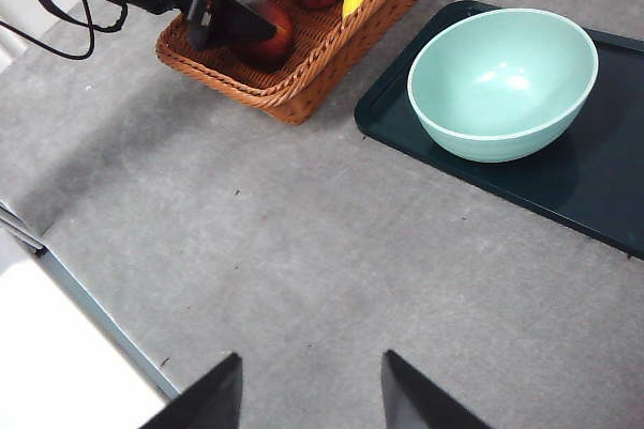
Prompt: Tell me how much farther the gripper must advance to line up with the red fruit near <266, 55>. In inches, please. A rough figure will do. Format: JSON
Response: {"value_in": 15}

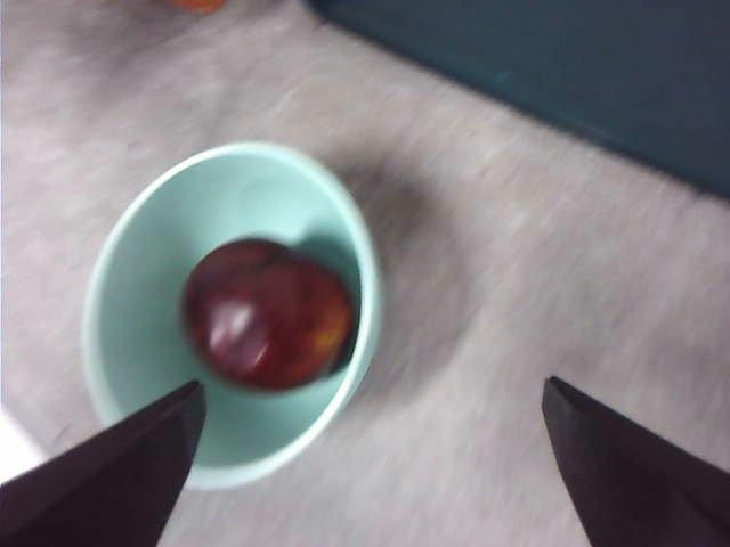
Prompt: Tell me how much farther the gripper must advance to line up with the teal bowl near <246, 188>. In inches, please. A rough figure will do. Format: JSON
Response: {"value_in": 4}

